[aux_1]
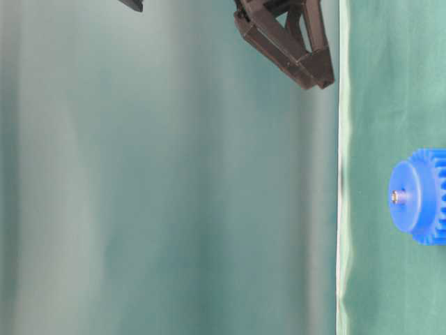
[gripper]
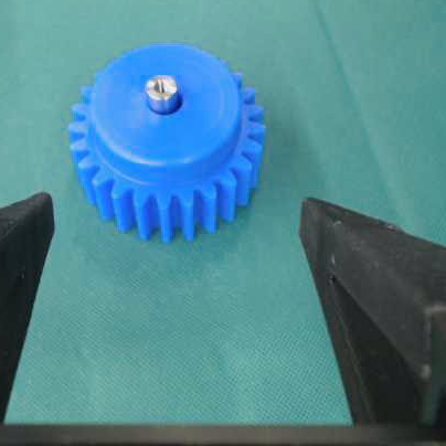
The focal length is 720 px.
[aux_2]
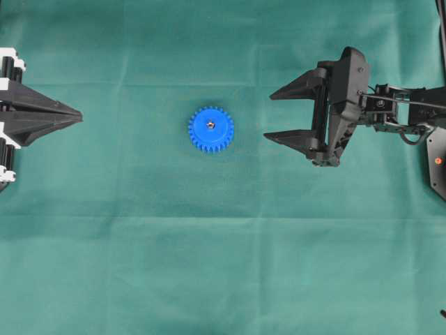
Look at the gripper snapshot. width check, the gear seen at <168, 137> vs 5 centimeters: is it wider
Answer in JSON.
{"value": true}

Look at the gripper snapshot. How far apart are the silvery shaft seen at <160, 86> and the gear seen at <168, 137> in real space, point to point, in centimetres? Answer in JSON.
{"value_cm": 2.1}

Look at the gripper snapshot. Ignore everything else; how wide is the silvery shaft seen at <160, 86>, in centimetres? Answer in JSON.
{"value_cm": 1.2}

